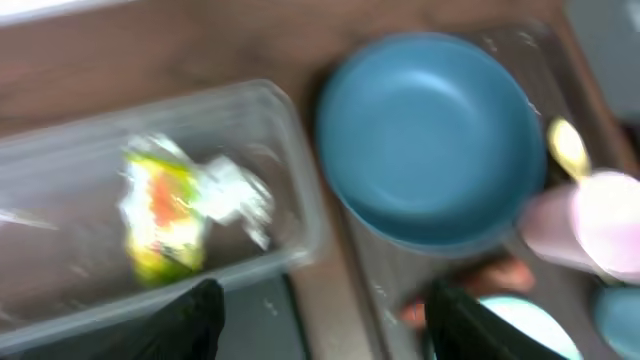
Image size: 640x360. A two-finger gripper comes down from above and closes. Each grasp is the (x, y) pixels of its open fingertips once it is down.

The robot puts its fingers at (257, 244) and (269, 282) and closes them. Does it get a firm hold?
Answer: Yes

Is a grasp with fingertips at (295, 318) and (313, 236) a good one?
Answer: No

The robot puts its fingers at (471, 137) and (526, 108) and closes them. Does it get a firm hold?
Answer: Yes

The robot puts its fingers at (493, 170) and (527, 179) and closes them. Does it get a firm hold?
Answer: No

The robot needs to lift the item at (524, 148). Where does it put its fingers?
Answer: [[343, 61], [400, 109]]

